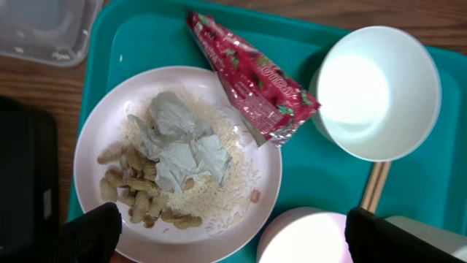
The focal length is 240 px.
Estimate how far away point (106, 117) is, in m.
0.21
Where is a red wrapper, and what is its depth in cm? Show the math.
Pixel: (276, 105)
Opposite edges: (198, 41), (295, 130)
Size in the image = √((295 - 198)² + (130 - 41)²) = 132 px
Real size ≈ 10.8 cm
Depth = focal length · real size / size in the image = 240 · 10.8 / 132 = 19.6 cm
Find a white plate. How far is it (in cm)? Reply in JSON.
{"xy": [147, 245], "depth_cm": 22.5}
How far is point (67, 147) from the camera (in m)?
0.23
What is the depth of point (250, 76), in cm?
19.4
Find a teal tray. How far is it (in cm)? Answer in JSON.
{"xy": [140, 33], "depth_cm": 22.7}
